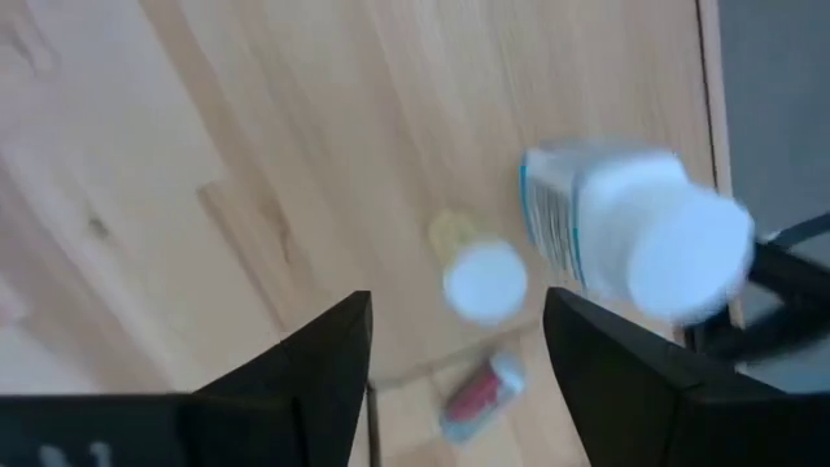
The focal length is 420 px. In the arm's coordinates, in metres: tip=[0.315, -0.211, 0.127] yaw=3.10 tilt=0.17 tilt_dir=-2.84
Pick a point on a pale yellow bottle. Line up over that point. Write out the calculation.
Pale yellow bottle: pixel (485, 273)
Spot straight below the gripper: (413, 220)
Gap right in the picture ≈ 0.015 m
Gap up in the picture ≈ -0.001 m
Picture right, in the arm's axes = (cos(yaw), sin(yaw)) = (cos(3.10), sin(3.10)) = (-0.999, 0.042)
Picture up, in the arm's axes = (-sin(yaw), cos(yaw)) = (-0.042, -0.999)
Move = gap right × picture right + gap up × picture up = 0.015 × (-0.999, 0.042) + (-0.001) × (-0.042, -0.999) = (-0.015, 0.002) m
Target = tip + move = (0.315, -0.211) + (-0.015, 0.002) = (0.300, -0.209) m
Length of the move = √((-0.015)² + 0.002²) = 0.015 m
Lined up already (within 0.02 m)? 0.015 < 0.02, so yes
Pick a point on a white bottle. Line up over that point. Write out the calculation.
White bottle: pixel (638, 231)
Spot straight below the gripper: (413, 220)
Gap right in the picture ≈ 0.051 m
Gap up in the picture ≈ 0.017 m (as if seen from straight overhead; perspective puts the point's pixel below the landing spot)
Picture right, in the arm's axes = (cos(yaw), sin(yaw)) = (cos(3.10), sin(3.10)) = (-0.999, 0.042)
Picture up, in the arm's axes = (-sin(yaw), cos(yaw)) = (-0.042, -0.999)
Move = gap right × picture right + gap up × picture up = 0.051 × (-0.999, 0.042) + 0.017 × (-0.042, -0.999) = (-0.052, -0.015) m
Target = tip + move = (0.315, -0.211) + (-0.052, -0.015) = (0.263, -0.226) m
Length of the move = √((-0.052)² + (-0.015)²) = 0.054 m
Lined up already (within 0.02 m)? 0.054 ≥ 0.02, so no
